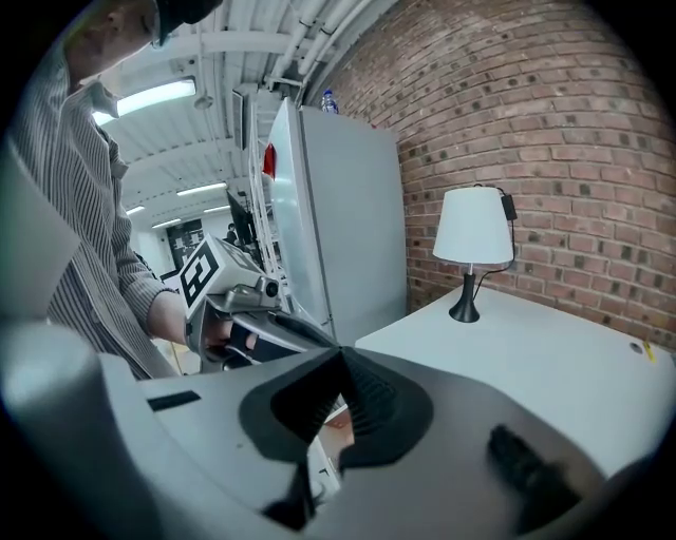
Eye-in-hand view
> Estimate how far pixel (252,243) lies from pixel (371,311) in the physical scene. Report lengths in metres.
It's about 2.339 m.
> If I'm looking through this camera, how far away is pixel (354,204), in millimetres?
I'd say 621 mm.
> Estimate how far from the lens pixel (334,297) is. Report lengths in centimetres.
Pixel (334,297) sits about 63.8 cm away.
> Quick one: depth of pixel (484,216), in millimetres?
Close to 280 mm.
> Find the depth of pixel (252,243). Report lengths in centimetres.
The camera is 239.2 cm from pixel (252,243).
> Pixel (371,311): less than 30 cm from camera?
No.
